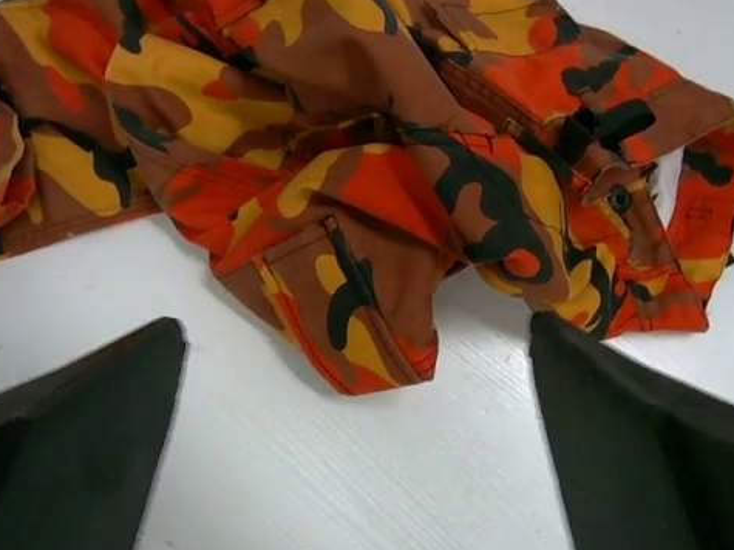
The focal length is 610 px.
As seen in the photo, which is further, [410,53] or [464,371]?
[464,371]

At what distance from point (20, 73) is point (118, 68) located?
0.12 meters

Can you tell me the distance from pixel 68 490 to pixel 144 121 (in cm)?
33.1

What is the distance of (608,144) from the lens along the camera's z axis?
1.166 feet

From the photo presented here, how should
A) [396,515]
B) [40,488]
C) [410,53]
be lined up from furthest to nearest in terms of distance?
[396,515] → [410,53] → [40,488]

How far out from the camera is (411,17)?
15.39 inches

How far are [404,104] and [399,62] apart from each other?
2.2 centimetres

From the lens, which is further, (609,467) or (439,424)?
(439,424)

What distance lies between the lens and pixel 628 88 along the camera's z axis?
403 mm

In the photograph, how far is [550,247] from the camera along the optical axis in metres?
0.33

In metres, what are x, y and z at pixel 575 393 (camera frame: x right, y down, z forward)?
(0.039, 0.022, 0.115)

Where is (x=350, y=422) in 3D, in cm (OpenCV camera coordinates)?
(-1.1, 9.7, 40.7)

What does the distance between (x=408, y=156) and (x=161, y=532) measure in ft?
0.91

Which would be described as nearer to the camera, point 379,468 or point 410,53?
point 410,53

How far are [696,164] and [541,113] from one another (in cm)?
14.7

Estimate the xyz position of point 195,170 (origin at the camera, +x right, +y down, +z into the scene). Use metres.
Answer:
(-0.108, -0.066, 0.383)

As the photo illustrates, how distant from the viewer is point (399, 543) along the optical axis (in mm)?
394

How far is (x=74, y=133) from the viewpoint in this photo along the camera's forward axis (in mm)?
425

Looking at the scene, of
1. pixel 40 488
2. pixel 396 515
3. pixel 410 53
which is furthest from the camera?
pixel 396 515

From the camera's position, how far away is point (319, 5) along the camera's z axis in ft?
1.09

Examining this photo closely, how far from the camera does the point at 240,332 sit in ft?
1.36

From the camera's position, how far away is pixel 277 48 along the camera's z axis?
1.129 ft

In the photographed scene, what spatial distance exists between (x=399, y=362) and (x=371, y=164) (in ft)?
0.36
